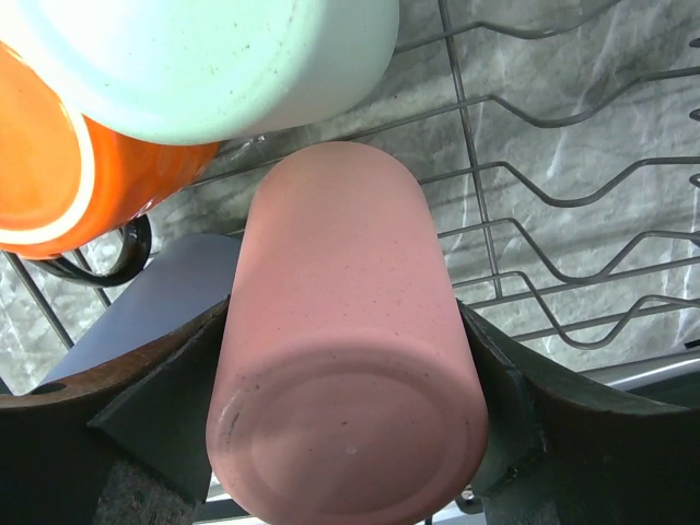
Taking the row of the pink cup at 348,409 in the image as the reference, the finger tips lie above it.
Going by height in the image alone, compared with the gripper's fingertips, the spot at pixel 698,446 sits lower.
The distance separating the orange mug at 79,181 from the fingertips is 0.093 meters.
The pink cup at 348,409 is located 0.064 meters from the end effector's fingertips.
